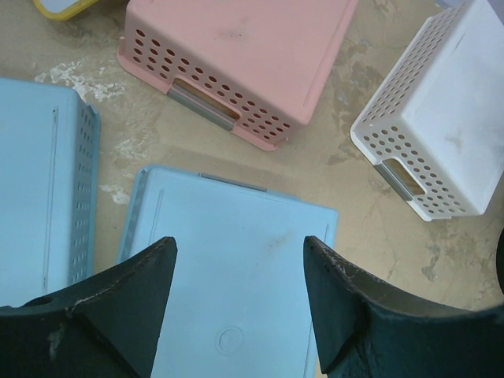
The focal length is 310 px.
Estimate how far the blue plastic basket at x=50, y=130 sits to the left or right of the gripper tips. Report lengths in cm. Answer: Just about 14.1 cm left.
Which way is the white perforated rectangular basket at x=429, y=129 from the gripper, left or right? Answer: Confirmed: right.
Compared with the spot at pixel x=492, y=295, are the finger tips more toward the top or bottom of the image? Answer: The finger tips are closer to the top edge than the spot at pixel x=492, y=295.
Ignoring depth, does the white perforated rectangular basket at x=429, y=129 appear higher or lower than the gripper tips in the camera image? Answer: In the camera image, the white perforated rectangular basket at x=429, y=129 appears higher than the gripper tips.
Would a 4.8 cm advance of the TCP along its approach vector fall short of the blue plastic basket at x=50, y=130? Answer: yes
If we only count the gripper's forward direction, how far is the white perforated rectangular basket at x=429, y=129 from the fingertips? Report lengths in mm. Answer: About 228 mm, forward only.
